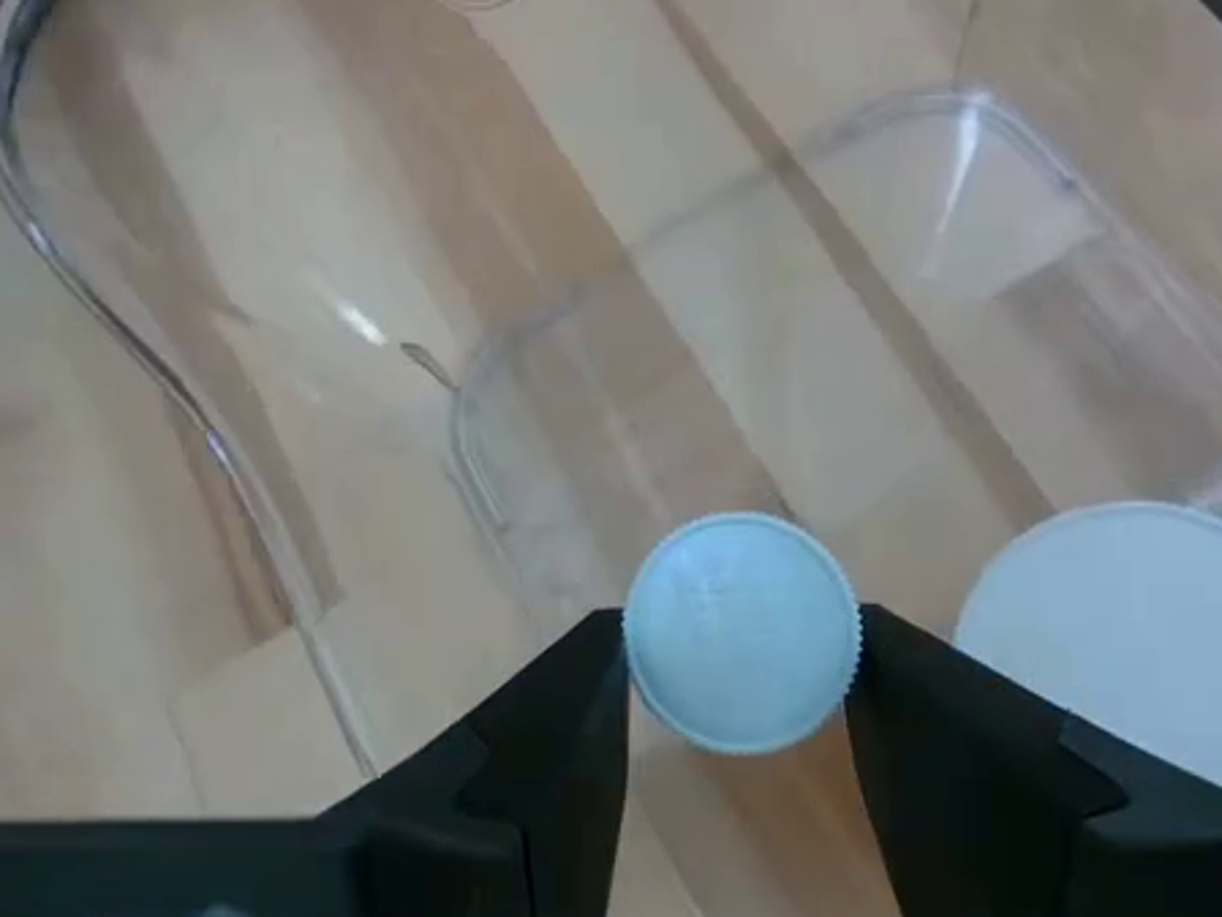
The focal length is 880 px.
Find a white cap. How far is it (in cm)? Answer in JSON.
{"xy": [741, 608], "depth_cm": 9.2}
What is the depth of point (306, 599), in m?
0.184
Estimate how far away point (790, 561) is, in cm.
9.2
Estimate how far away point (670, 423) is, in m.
0.183
